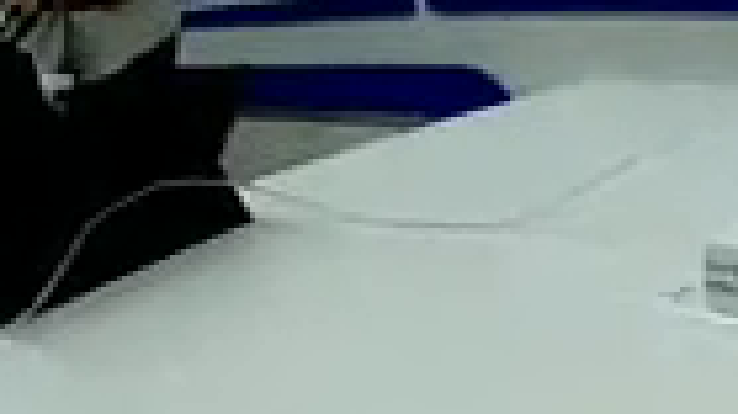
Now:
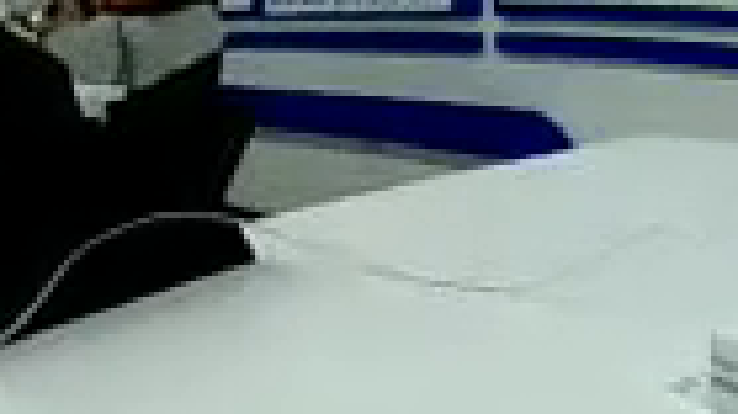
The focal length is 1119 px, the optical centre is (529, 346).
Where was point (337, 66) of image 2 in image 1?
[273, 37]
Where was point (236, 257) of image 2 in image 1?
[233, 218]
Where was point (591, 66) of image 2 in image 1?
[525, 18]
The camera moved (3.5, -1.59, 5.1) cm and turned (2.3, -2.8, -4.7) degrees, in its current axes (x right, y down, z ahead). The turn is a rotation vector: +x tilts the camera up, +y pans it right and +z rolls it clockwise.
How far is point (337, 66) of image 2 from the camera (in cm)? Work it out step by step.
Match in image 1: (273, 37)
Lens distortion: too large to triangulate
Depth by eye ~ 357.1 cm
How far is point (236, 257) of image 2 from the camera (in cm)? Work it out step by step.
Match in image 1: (233, 218)
Lens distortion: too large to triangulate
Depth by eye ~ 77.1 cm
